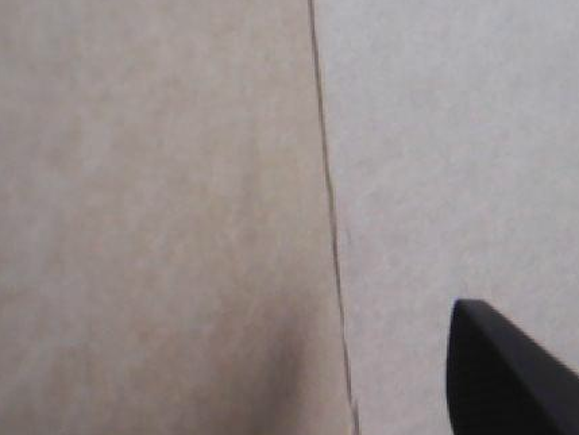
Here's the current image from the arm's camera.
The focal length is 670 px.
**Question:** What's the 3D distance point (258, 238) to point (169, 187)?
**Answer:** 2.4 cm.

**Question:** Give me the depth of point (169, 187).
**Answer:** 13.3 cm.

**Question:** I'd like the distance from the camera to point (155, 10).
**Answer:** 12.2 cm.

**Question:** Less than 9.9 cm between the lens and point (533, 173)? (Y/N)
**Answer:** N.

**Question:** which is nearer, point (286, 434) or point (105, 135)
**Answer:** Point (105, 135).

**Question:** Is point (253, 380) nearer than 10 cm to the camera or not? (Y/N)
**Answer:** N.

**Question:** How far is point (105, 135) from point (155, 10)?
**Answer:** 2.5 cm.

